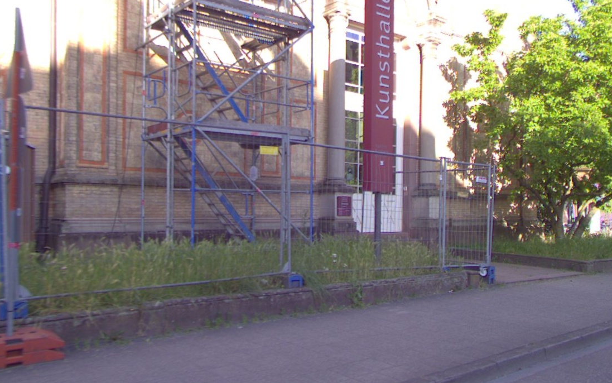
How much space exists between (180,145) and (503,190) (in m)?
12.4

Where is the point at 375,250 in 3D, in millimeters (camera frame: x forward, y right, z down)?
(9726, 1196, 1004)

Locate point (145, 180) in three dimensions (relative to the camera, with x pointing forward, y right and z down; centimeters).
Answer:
(1051, -309, -20)

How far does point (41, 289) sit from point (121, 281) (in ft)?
2.89

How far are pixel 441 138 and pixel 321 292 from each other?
1035 cm

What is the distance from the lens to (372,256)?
10.1 m

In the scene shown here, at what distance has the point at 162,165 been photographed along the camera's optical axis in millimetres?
10794

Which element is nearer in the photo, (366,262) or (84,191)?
(366,262)

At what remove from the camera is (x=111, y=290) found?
225 inches

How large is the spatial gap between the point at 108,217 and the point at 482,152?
40.6 feet

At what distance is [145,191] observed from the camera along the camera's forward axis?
10600 millimetres

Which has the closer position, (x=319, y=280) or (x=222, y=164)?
(x=319, y=280)

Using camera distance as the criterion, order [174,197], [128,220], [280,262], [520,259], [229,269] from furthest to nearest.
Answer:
[520,259] > [174,197] > [128,220] > [280,262] > [229,269]

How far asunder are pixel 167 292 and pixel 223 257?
1213 mm

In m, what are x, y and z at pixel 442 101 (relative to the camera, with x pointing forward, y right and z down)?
(16.70, 3.99, -2.54)

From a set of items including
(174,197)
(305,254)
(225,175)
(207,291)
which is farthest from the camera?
(225,175)

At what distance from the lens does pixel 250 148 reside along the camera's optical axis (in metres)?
12.2

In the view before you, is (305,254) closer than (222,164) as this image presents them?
Yes

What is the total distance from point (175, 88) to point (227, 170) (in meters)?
1.98

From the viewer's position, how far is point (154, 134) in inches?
385

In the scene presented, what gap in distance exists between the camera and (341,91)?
43.9 feet

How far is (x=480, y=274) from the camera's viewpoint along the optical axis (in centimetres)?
1004

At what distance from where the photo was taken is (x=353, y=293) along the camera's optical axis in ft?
26.0
